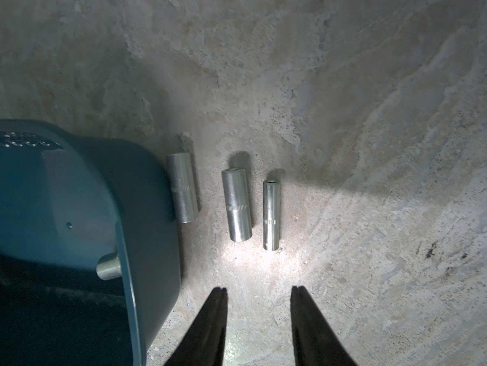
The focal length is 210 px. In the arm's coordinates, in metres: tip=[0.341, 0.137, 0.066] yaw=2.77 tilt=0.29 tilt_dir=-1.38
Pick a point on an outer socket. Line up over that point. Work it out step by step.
Outer socket: pixel (235, 186)
Where the gripper would land: (266, 241)
Error right in the image ≈ -0.021 m
Error up in the image ≈ 0.038 m
Image right, in the arm's axes = (cos(yaw), sin(yaw)) = (cos(2.77), sin(2.77)) = (-0.932, 0.363)
Image up, in the arm's axes = (-sin(yaw), cos(yaw)) = (-0.363, -0.932)
Move = error right · image right + error up · image up = -0.021 · (-0.932, 0.363) + 0.038 · (-0.363, -0.932) = (0.006, -0.043) m
Goal = tip + move = (0.341, 0.137) + (0.006, -0.043) = (0.347, 0.094) m
Distance to move = √(0.006² + (-0.043)²) = 0.043 m
Already lined up (within 0.02 m)? 0.043 ≥ 0.02, so no
